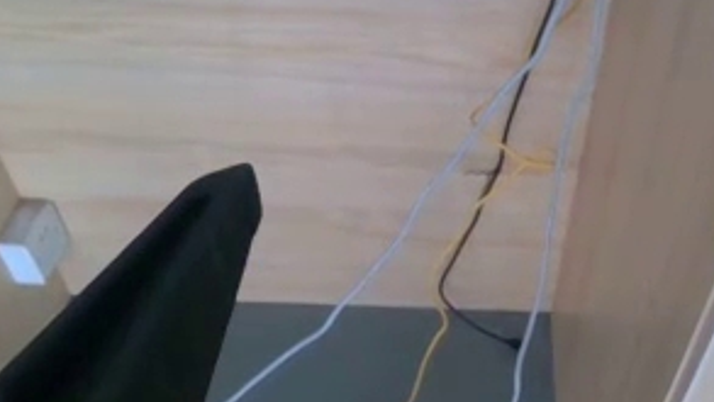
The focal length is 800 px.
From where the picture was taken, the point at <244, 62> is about 98.2 centimeters away.
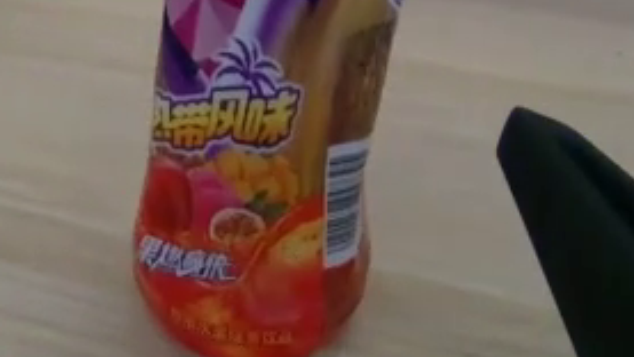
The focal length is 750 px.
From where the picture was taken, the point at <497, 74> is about 34.8 centimeters away.
